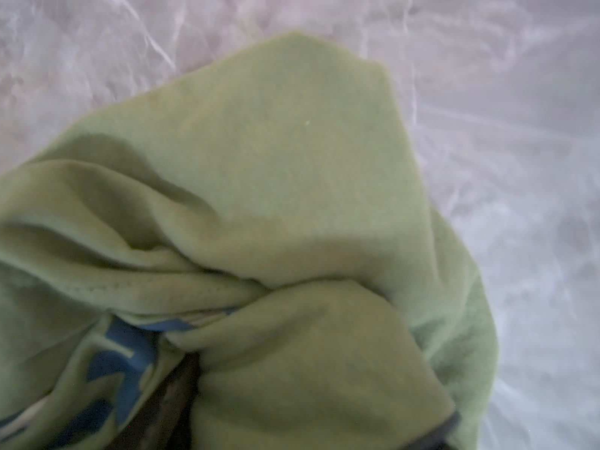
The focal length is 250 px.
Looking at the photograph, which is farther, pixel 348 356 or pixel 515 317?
pixel 515 317

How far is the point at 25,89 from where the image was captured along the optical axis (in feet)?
0.434

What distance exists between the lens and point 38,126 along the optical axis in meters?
0.130

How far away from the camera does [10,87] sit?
0.133 meters

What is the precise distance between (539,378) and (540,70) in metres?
0.119

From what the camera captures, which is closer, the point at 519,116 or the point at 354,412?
the point at 354,412

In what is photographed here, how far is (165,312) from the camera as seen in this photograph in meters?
0.077

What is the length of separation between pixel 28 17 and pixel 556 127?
0.280 meters

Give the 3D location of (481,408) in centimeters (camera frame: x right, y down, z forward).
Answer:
(6.8, 6.5, 10.5)

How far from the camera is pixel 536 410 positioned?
11.1cm

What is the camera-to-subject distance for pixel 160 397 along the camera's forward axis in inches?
2.64

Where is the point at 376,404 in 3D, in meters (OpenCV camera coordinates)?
(0.018, 0.040, 0.064)

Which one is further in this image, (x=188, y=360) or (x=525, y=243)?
(x=525, y=243)

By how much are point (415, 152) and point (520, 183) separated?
0.043m

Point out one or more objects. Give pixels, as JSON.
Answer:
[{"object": "cloth", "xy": [286, 175]}]

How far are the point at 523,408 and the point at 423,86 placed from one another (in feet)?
0.433

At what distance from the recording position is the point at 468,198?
116 mm

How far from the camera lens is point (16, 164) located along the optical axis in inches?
5.12
